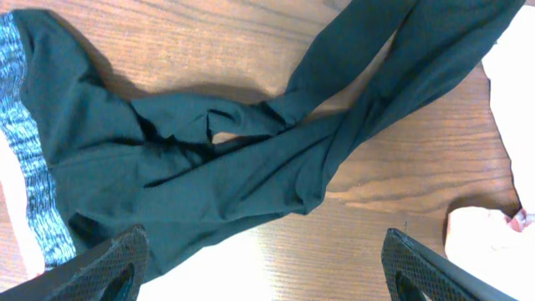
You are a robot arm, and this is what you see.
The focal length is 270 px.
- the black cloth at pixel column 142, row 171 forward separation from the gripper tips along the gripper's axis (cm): 17.8
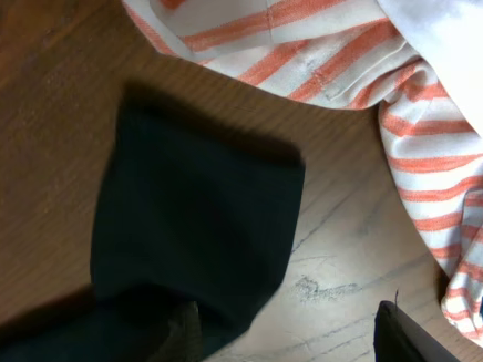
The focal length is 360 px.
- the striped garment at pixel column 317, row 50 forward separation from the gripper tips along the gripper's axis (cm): 10.8
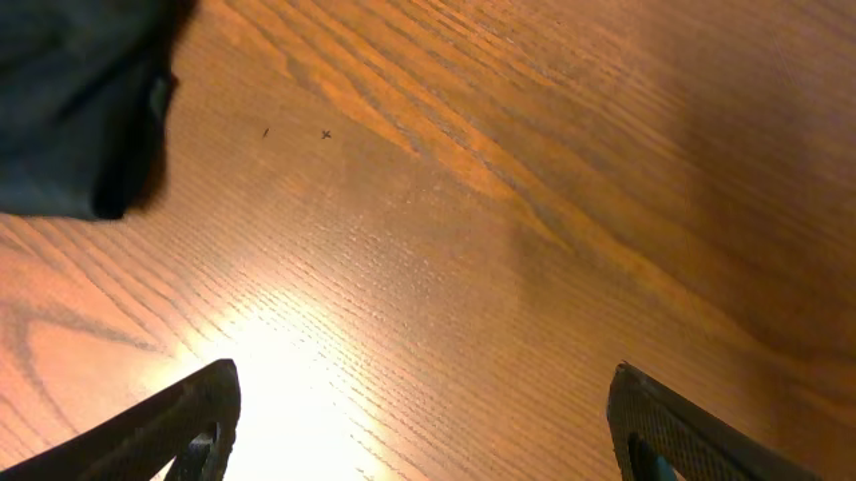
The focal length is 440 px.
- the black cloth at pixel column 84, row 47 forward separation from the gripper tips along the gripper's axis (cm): 22.4
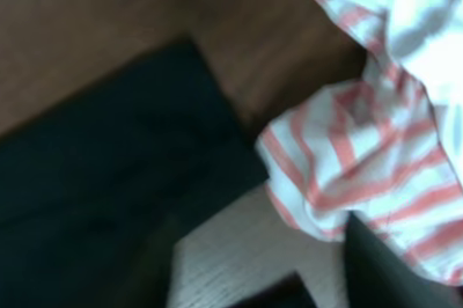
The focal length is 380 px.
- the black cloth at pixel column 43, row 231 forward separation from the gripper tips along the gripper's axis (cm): 9.0
